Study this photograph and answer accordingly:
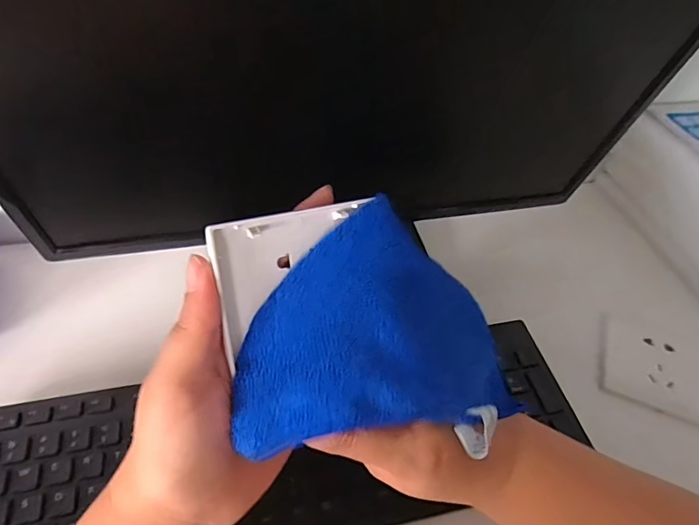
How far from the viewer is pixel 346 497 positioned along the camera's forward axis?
298 mm

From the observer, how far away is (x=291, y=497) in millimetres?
294

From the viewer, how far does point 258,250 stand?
0.211 metres

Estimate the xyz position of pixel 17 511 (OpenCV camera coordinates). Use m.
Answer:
(-0.202, 0.151, 0.272)

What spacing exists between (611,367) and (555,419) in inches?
3.57

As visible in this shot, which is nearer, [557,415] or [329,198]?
[329,198]

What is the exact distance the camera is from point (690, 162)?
1.504ft

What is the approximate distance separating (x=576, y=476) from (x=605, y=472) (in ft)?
0.063

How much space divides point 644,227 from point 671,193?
1.67 inches

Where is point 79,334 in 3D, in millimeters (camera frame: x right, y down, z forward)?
(-226, 60, 377)

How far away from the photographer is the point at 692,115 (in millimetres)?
495

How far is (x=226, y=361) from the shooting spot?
0.678ft

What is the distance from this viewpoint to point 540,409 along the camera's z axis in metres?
0.356

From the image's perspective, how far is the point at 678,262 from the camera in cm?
47.0

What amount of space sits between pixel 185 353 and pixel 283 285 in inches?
2.05

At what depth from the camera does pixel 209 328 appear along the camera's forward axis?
0.194 m

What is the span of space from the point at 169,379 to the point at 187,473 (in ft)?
0.125

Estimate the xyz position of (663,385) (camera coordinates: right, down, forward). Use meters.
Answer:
(0.254, 0.100, 0.393)

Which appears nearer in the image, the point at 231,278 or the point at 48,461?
the point at 231,278

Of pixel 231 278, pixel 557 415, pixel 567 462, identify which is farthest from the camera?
pixel 557 415

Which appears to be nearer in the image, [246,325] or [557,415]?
[246,325]

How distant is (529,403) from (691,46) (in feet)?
0.839

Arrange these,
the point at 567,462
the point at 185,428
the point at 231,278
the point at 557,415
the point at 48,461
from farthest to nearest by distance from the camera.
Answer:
1. the point at 557,415
2. the point at 48,461
3. the point at 567,462
4. the point at 231,278
5. the point at 185,428
